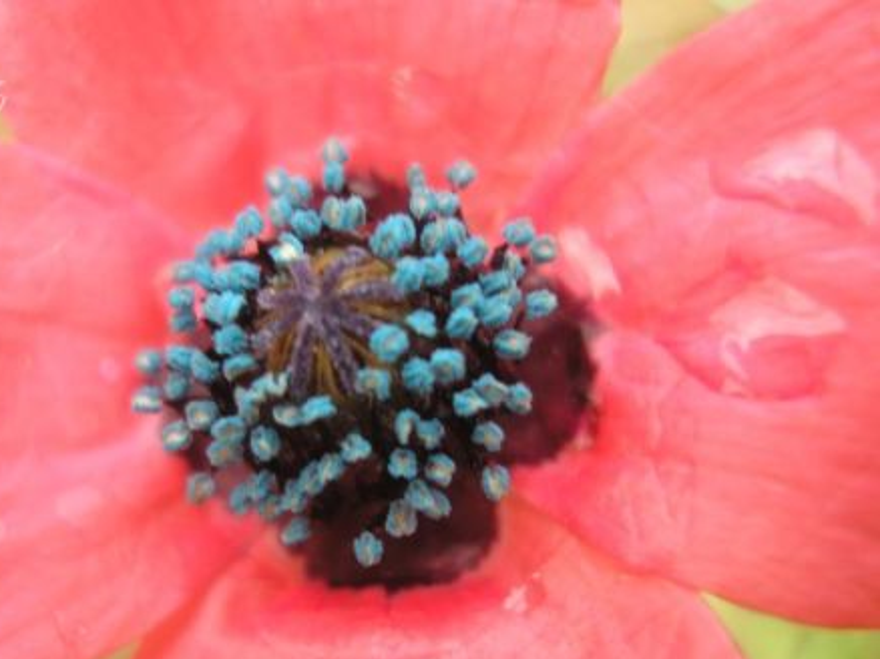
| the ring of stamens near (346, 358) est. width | 19 mm. |
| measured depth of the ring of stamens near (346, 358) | 98 mm. |
